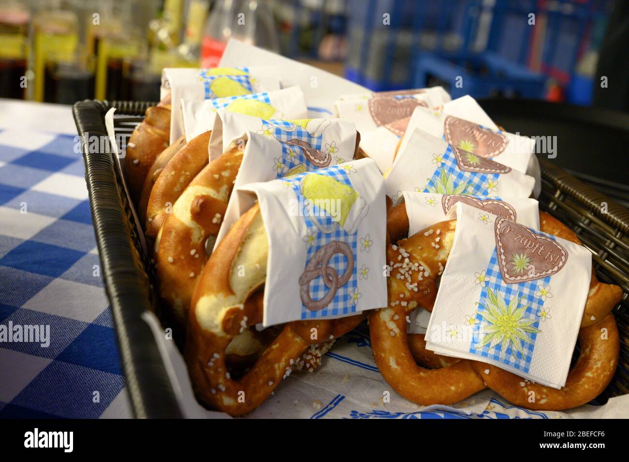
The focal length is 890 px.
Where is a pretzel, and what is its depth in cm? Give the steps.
Pixel: (467, 370)
Edge pixels: (373, 312), (616, 361)
Size in pixels = √((616 - 373)² + (361 - 312)²) = 248 px
True size ≈ 15.0 cm
Distance = focal length · true size / size in pixels = 890 · 15.0 / 248 = 53.8 cm
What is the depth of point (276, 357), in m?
0.51
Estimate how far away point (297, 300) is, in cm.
48.3
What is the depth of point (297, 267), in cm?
47.9
